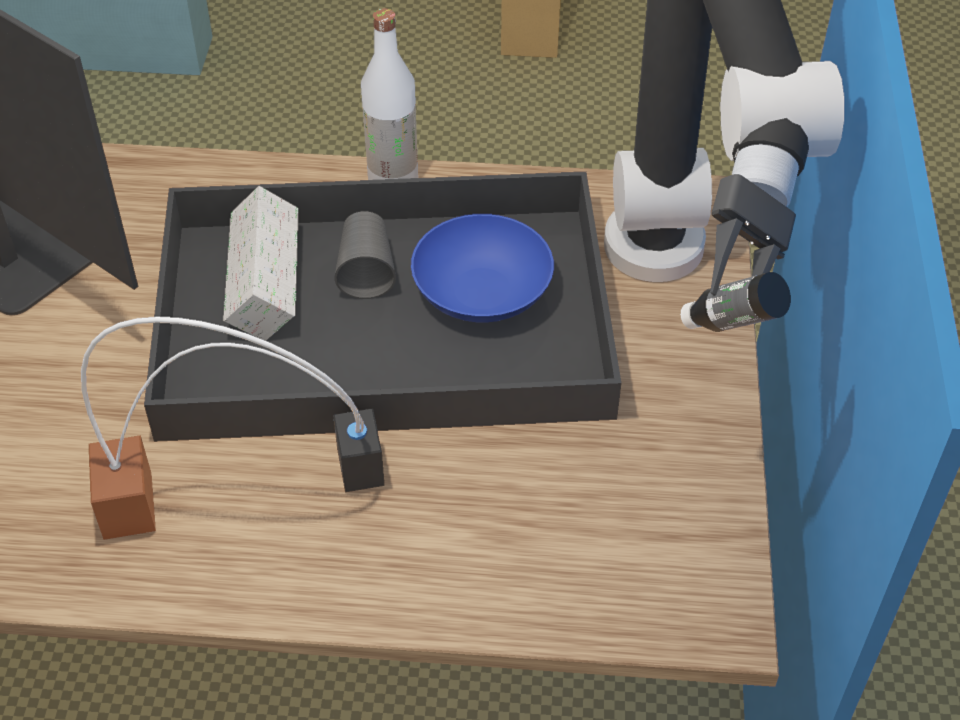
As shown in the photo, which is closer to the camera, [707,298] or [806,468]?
[707,298]

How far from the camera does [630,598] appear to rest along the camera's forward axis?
170.1cm

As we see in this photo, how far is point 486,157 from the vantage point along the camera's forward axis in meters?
3.273

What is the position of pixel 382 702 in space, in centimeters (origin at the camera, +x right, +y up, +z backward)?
(-16.2, -56.8, -238.5)

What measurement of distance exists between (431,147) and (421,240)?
132.2 centimetres

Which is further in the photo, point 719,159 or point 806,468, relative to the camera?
point 719,159

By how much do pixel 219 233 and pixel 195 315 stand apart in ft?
0.534

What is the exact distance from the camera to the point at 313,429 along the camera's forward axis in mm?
1852

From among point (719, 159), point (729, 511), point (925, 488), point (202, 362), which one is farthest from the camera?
point (719, 159)

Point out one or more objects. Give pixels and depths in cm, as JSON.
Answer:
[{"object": "bowl", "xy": [482, 267], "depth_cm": 204.8}, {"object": "bottle", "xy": [739, 303], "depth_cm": 155.3}]

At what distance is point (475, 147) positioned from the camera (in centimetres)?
329.5

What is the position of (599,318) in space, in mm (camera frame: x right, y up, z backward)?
(162, 56, -1945)

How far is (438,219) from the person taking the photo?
2118mm

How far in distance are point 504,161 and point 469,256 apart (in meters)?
1.248

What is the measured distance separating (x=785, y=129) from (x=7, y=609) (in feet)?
3.482

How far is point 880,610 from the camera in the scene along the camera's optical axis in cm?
150.0

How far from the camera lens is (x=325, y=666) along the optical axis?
2428 mm

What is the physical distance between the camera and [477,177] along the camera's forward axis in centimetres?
207.1
